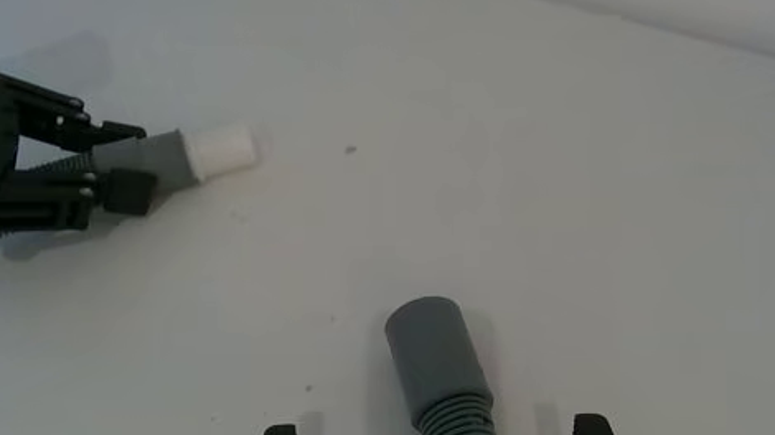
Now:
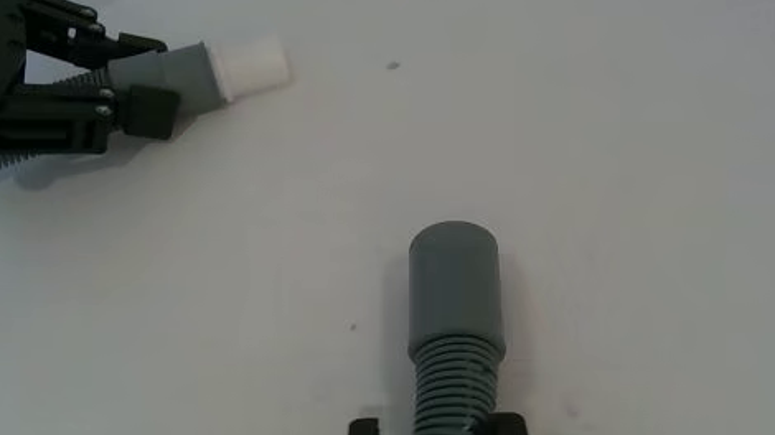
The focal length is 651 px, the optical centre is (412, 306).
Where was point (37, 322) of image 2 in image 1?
[17, 383]
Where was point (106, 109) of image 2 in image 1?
[89, 191]
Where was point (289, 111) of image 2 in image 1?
[256, 189]
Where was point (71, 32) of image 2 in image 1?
[59, 120]
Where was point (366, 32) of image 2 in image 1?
[328, 119]
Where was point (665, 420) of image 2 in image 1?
out of view
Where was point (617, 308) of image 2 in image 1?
[546, 368]
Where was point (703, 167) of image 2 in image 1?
[623, 241]
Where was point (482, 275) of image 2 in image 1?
[419, 340]
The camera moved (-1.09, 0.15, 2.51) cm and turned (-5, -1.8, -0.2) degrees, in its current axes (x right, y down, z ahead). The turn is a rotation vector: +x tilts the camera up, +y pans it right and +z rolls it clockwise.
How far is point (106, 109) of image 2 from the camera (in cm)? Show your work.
In image 1: (89, 191)
Lens distortion: small
With the camera's turn undone = (89, 191) rotated by (5, 1.8, 0.2) degrees = (109, 132)
Parallax in y = 132 - 109 = 23 px
Pixels from centre = 132 - 306 = -174 px
Depth = (focal length · move down - pixels from centre · move ahead) / parallax = (651 · 0.15 - (-174) · 2.51) / 23 = (97.65 - (-436.74)) / 23 = 534.39 / 23 = 23.2 cm
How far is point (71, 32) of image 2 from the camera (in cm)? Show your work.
In image 1: (59, 120)
Lens distortion: small
With the camera's turn undone = (59, 120) rotated by (5, 1.8, 0.2) degrees = (76, 59)
Parallax in y = 59 - 32 = 27 px
Pixels from centre = 59 - 306 = -247 px
Depth = (focal length · move down - pixels from centre · move ahead) / parallax = (651 · 0.15 - (-247) · 2.51) / 27 = (97.65 - (-619.97)) / 27 = 717.62 / 27 = 26.6 cm
